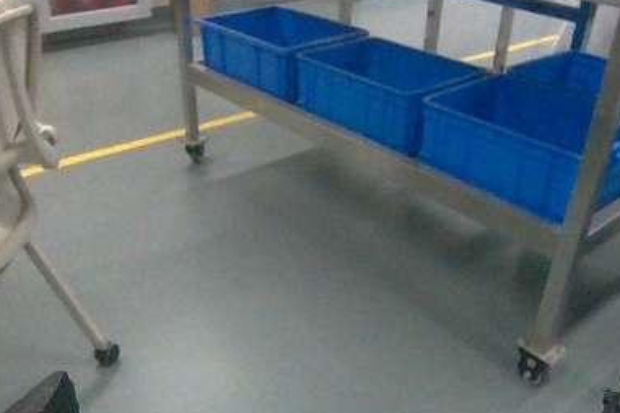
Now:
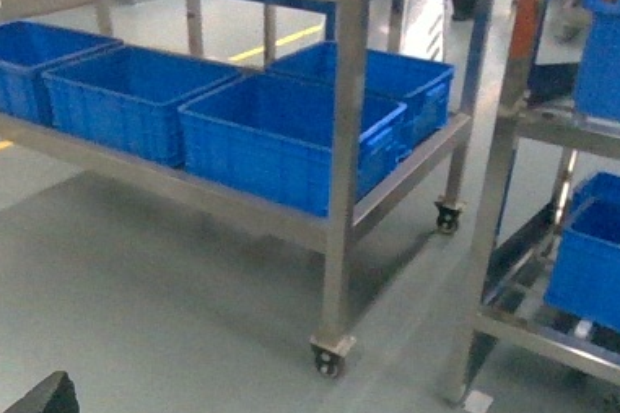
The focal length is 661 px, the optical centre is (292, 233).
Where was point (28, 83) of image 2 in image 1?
[282, 62]
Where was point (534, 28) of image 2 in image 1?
out of view
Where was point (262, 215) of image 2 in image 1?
[491, 211]
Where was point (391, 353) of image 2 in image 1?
[597, 374]
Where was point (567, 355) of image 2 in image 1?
out of view
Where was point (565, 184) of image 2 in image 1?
out of view
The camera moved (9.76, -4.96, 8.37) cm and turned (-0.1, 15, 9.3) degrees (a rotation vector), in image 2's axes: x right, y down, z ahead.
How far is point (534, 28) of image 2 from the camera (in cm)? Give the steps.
Same point in image 1: out of view, so can't triangulate
Depth by eye ≈ 101.0 cm
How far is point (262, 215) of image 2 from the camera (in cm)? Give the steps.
Same point in image 1: (491, 211)
Lens distortion: small
With the camera's turn undone = (491, 211) rotated by (0.1, -15, -9.3) degrees = (307, 194)
Parallax in x = 307 − 262 = 45 px
Pixels from centre = 307 − 292 = 15 px
Depth = (focal length × move right − pixels from centre × move ahead) ÷ parallax = (661 × 9.76 − 15 × 8.37) ÷ 45 = (6451.36 − 125.55) ÷ 45 = 6325.81 ÷ 45 = 140.6 cm
